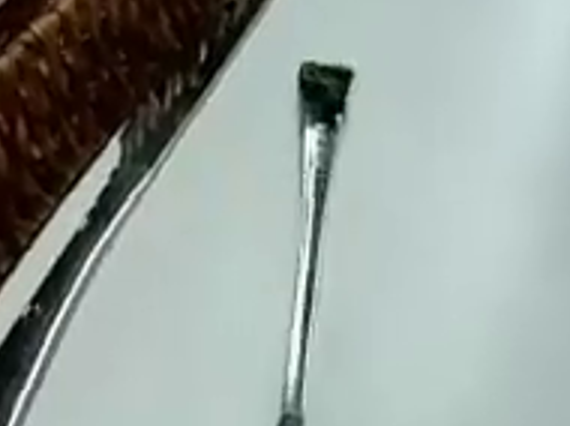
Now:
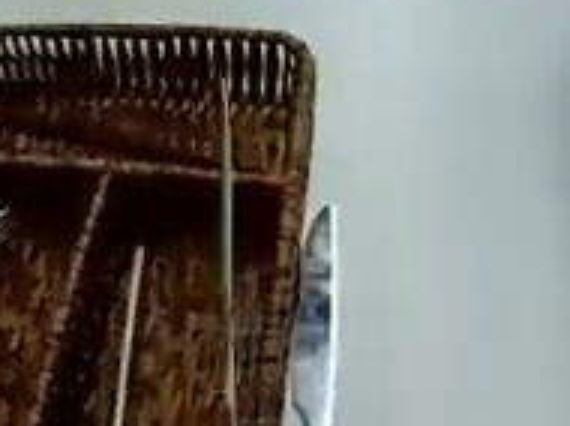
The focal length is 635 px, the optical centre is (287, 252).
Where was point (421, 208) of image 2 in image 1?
[440, 4]
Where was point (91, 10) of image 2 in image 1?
out of view
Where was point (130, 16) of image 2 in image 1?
out of view
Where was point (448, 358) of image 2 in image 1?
[427, 146]
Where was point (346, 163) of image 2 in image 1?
out of view
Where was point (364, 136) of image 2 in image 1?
out of view
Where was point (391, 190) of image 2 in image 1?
out of view
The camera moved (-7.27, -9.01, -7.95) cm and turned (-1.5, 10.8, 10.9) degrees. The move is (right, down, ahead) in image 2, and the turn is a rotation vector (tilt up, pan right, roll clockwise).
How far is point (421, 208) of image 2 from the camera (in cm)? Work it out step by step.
Same point in image 1: (440, 4)
Lens distortion: too large to triangulate
Depth ≈ 32.1 cm
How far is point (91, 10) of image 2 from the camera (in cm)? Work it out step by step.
Same point in image 1: out of view, so can't triangulate
Depth ≈ 40.8 cm
